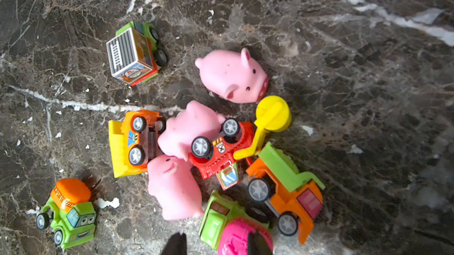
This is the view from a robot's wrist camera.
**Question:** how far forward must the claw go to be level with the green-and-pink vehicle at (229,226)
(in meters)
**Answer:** The green-and-pink vehicle at (229,226): 0.030 m.

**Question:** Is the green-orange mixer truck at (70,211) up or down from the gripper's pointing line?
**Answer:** Move down.

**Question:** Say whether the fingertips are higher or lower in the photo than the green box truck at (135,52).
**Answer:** The fingertips are lower in the photo.

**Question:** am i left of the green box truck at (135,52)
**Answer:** No.

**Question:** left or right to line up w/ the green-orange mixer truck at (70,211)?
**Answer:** Left, no doubt.

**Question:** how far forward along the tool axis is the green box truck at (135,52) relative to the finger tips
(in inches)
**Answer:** Looks like 4.2 in.

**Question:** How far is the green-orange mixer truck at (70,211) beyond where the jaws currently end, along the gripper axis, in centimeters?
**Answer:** Something like 7.6 cm.

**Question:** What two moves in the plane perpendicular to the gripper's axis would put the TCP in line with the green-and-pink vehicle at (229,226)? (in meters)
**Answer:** It's 0.009 m right and 0.030 m down in the gripper's frame.

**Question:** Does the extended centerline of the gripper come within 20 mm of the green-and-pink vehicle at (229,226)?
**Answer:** No.

